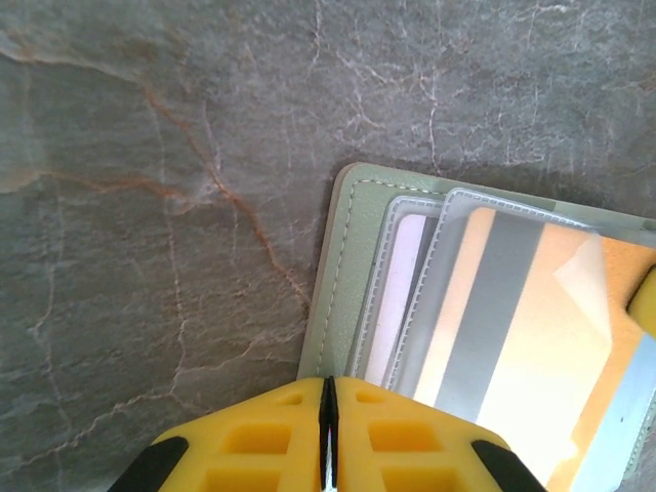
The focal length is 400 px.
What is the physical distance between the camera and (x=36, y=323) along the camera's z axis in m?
0.068

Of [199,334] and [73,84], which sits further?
[199,334]

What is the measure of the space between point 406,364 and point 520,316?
0.032 metres

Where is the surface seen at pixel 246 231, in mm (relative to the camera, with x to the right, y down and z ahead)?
(-15, -3, 78)

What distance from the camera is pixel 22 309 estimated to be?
0.218ft

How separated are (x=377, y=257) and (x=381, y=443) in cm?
3.7

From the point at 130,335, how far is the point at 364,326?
0.049m

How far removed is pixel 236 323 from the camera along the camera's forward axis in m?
0.083

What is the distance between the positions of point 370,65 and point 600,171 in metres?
0.080

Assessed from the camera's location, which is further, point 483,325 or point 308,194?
point 483,325

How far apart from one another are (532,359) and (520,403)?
0.049 ft

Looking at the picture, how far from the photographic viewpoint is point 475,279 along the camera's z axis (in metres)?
0.097

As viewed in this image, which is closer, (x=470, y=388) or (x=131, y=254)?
(x=131, y=254)

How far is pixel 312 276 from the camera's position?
0.283 feet

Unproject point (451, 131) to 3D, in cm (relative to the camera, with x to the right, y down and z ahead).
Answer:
(2.9, -2.6, 9.0)

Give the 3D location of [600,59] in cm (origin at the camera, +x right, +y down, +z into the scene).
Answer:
(7.0, -4.7, 10.1)

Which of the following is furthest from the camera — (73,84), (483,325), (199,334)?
(483,325)

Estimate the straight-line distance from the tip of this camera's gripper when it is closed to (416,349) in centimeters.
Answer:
2.4

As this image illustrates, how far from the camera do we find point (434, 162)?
90mm

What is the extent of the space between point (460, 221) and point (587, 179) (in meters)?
0.050

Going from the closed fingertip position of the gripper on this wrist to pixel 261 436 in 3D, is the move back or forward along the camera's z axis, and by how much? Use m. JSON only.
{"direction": "back", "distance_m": 0.022}

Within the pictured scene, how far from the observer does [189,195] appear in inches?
2.82

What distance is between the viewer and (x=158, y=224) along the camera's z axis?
0.071m

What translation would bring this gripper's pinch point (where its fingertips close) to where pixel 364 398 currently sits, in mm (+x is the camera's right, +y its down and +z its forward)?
(7, -4, -13)

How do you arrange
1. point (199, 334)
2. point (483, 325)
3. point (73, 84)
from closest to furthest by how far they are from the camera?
point (73, 84) < point (199, 334) < point (483, 325)

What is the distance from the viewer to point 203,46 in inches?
2.58

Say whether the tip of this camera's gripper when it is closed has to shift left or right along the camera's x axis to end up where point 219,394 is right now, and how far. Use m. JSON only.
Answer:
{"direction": "left", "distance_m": 0.023}
